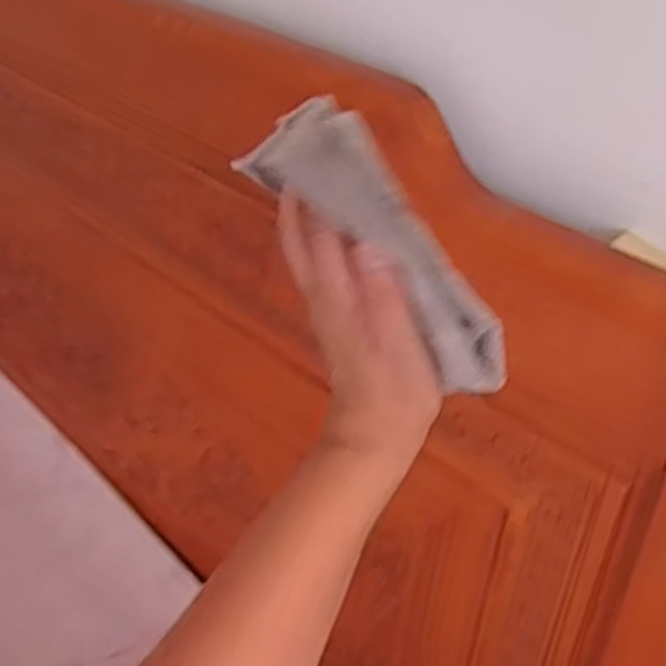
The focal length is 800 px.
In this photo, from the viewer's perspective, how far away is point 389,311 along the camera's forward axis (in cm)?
34.0

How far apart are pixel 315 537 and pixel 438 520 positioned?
13.01 inches

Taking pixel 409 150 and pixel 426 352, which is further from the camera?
pixel 409 150

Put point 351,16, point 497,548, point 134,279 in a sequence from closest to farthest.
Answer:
point 497,548 → point 134,279 → point 351,16

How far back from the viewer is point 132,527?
100.8cm

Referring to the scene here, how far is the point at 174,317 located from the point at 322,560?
548 mm

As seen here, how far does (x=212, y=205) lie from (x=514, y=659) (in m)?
0.465

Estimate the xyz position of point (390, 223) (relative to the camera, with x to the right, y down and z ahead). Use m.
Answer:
(0.023, -0.045, 0.320)

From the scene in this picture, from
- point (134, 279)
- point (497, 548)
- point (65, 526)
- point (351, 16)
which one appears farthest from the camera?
point (351, 16)

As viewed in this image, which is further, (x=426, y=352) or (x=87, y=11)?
(x=87, y=11)

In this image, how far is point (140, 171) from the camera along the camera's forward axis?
80.0cm

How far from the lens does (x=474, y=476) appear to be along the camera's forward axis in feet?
1.996

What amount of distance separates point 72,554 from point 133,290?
0.330 m

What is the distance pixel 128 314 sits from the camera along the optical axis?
930 mm

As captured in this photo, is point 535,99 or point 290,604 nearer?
point 290,604

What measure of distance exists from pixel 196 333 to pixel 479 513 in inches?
14.14

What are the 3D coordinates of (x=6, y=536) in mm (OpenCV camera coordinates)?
(-391, 239, 1025)

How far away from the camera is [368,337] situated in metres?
0.347

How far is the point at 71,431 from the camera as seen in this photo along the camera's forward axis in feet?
3.538

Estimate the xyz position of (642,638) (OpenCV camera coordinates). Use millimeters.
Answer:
(210, 205, 559)

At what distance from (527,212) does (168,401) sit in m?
0.517

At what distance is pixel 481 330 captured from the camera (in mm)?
348

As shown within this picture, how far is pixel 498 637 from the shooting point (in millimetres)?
673
